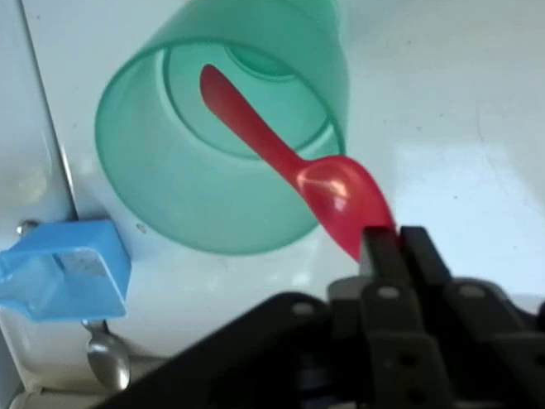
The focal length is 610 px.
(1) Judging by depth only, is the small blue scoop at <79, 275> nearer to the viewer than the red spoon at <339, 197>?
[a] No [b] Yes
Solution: [a] No
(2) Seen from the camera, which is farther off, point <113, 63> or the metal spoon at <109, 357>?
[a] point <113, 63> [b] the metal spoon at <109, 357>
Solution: [b] the metal spoon at <109, 357>
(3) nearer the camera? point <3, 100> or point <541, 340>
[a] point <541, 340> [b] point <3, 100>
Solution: [a] point <541, 340>
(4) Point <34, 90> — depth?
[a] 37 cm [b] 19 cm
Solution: [a] 37 cm
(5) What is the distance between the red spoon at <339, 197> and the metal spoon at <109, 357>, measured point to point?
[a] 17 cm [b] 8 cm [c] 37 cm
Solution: [c] 37 cm
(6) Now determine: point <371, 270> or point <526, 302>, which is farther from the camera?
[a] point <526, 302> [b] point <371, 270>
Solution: [a] point <526, 302>
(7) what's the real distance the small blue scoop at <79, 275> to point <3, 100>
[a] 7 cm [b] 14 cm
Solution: [b] 14 cm
